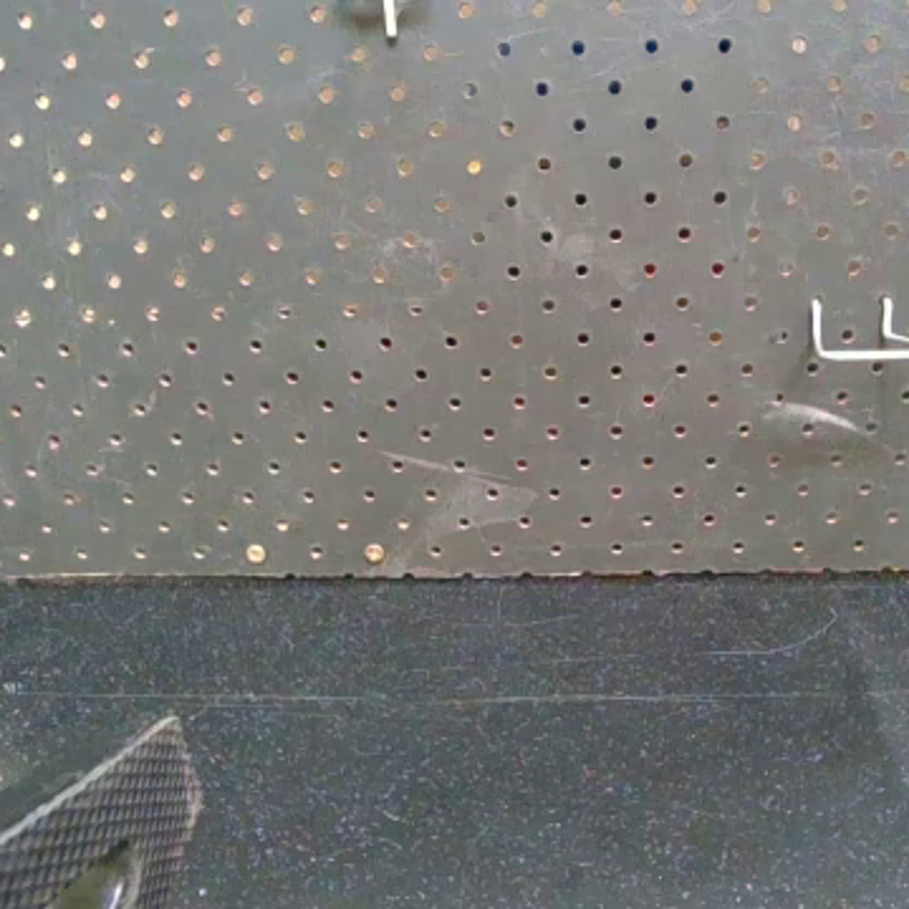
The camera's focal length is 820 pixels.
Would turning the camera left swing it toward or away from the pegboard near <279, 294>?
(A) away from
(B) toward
(B)
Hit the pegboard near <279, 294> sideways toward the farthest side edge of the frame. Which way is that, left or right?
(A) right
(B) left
(A)
